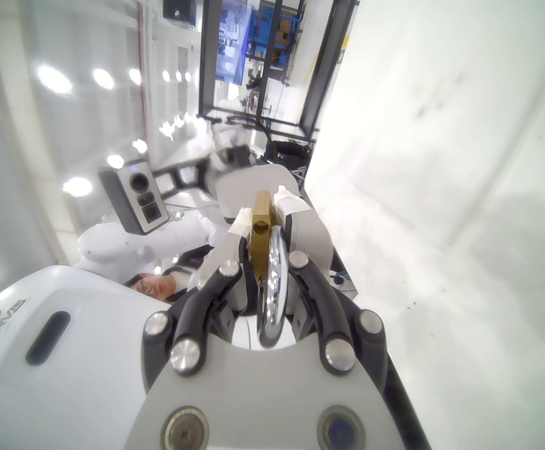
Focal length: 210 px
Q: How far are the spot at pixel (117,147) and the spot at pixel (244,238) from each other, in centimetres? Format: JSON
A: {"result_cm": 536.2}
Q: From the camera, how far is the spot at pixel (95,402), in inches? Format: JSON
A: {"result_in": 8.3}
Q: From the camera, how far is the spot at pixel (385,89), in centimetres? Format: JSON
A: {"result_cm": 29.1}
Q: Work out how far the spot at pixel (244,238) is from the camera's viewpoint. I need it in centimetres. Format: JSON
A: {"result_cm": 10.2}
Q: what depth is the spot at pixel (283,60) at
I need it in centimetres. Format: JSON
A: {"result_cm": 366.5}
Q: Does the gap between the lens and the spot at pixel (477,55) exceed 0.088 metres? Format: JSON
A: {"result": true}
